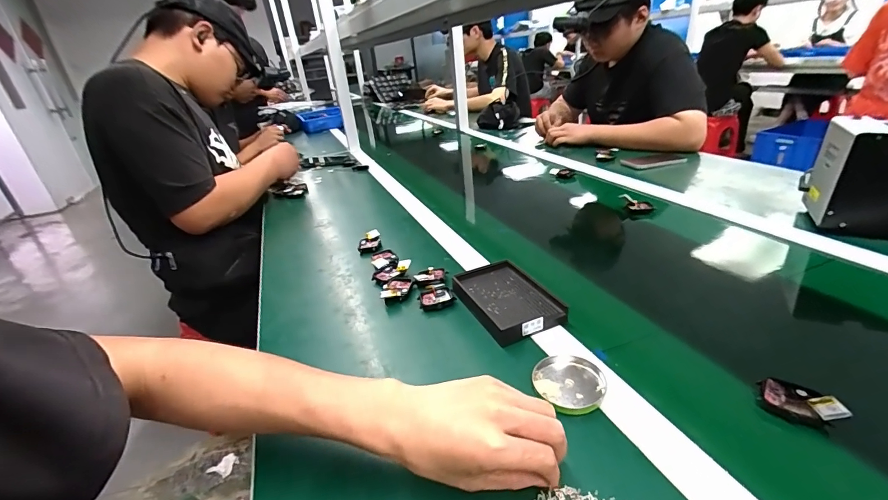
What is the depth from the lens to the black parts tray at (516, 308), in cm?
50.1
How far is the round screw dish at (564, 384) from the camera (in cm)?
37.9
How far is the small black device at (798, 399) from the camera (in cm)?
33.7
